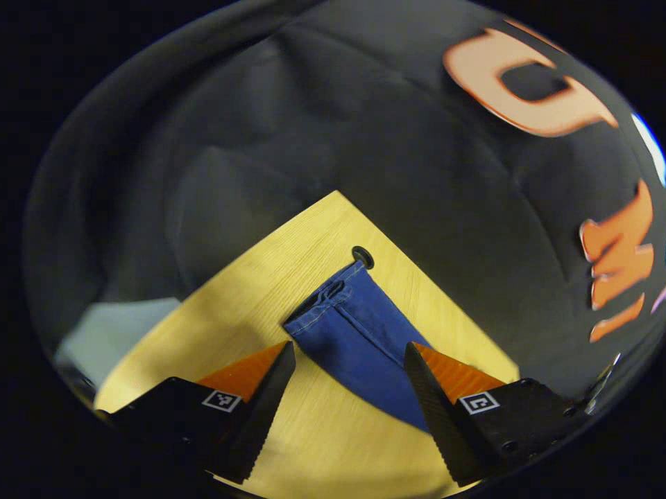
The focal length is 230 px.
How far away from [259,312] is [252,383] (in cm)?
18.1

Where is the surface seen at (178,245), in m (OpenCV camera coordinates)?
(-0.362, -0.012, 0.429)

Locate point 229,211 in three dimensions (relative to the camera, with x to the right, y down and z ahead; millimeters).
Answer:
(-251, -103, 487)

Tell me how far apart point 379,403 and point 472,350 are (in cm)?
39.9

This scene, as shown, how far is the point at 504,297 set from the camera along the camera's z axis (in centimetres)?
47.7

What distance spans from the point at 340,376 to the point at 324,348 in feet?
0.170

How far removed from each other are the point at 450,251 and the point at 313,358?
42.0cm

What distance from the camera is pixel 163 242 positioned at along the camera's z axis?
0.408 metres

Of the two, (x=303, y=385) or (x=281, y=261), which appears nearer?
(x=303, y=385)

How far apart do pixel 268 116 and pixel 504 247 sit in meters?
0.614

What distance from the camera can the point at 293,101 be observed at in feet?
1.128

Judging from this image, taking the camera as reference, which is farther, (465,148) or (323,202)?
(323,202)

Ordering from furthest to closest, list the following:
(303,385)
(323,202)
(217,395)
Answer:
(323,202) > (303,385) > (217,395)

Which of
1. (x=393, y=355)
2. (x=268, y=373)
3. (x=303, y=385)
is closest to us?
(x=268, y=373)

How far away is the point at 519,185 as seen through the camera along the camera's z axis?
307 millimetres

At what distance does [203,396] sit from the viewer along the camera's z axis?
0.208ft

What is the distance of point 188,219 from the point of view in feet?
1.437

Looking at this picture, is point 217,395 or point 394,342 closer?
point 217,395

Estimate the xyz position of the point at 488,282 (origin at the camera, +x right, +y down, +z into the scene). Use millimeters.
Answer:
(412, 99, 479)

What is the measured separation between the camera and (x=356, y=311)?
0.329 metres

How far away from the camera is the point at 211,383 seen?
8.0 centimetres

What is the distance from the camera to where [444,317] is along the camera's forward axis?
0.496 metres

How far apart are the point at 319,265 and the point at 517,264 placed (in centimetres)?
47.2
